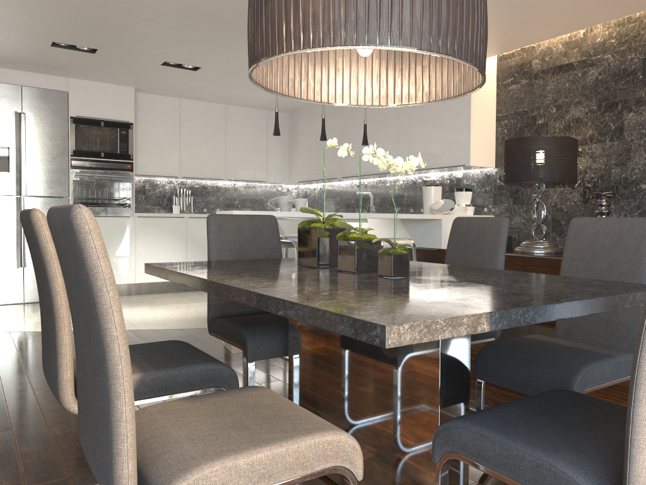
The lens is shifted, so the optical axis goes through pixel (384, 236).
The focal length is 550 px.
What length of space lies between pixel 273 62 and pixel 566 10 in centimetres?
313

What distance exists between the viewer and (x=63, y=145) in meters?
6.21

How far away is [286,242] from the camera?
4.00 meters

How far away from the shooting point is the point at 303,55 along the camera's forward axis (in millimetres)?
1617

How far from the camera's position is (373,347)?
1.77m

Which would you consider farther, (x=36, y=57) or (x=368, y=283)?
(x=36, y=57)

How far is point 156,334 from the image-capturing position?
4.50 metres

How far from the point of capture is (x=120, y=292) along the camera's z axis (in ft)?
21.8

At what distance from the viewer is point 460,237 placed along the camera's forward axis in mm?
2805

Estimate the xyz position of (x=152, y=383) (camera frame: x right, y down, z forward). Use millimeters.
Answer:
(-682, 431, 1633)

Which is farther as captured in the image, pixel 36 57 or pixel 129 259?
pixel 129 259

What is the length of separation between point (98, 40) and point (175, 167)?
8.03ft

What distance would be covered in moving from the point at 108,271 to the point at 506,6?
3.79 metres

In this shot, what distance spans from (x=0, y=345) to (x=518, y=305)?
425 centimetres

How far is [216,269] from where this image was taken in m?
1.99

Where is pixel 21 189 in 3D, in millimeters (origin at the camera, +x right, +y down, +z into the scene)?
(-3925, -518, 6013)

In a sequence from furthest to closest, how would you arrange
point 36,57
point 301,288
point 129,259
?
point 129,259 > point 36,57 > point 301,288

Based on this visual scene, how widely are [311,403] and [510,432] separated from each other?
3.52 feet

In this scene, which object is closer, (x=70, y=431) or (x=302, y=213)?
(x=70, y=431)

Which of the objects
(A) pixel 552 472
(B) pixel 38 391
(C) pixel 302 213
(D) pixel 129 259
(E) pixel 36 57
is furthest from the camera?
(D) pixel 129 259

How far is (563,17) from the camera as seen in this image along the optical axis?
423 cm

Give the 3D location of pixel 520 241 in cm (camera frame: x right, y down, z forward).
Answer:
(129, 4, 523)

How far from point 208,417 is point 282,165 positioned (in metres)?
7.08
